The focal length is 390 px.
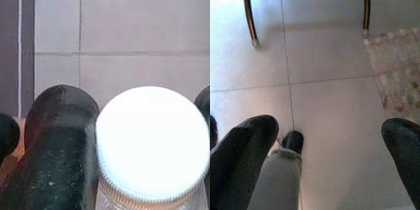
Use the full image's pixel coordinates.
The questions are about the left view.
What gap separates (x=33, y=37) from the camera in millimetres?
735

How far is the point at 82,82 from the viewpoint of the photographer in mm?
717

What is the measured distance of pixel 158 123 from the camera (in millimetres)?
85

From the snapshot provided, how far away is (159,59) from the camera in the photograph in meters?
0.686

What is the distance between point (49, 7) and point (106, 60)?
0.149 meters

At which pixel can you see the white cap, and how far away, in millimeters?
(153,143), 83 millimeters

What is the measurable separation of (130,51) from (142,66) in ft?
0.113

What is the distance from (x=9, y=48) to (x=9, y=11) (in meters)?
0.071

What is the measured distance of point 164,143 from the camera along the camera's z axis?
8.3 cm

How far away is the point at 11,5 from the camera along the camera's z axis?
0.740 metres

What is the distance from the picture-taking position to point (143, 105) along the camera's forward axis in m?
0.089

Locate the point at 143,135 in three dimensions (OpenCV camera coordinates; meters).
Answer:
(0.008, 0.006, 0.083)

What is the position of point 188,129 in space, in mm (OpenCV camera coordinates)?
(18, 5, 83)

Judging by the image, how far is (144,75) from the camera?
69.2 cm
